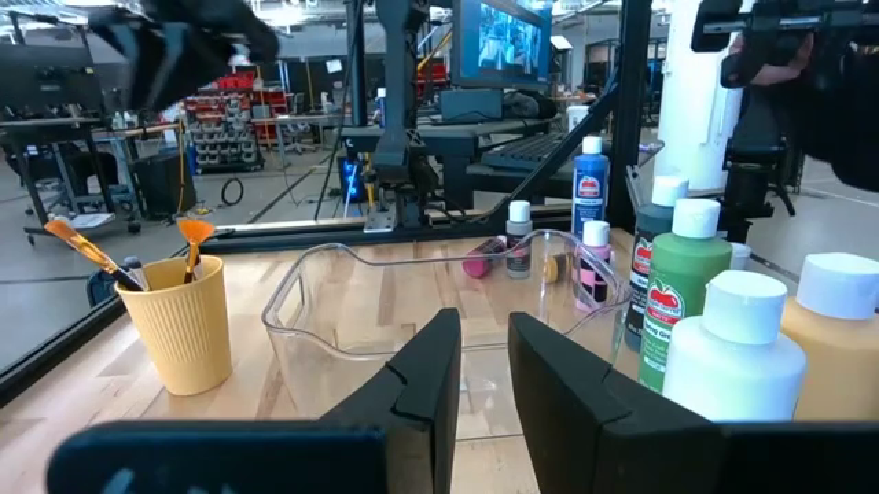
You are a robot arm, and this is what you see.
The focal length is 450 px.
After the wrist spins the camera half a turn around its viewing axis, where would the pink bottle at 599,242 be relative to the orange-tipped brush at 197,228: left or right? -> Left.
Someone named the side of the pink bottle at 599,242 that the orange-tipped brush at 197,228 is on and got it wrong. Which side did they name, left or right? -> Right.
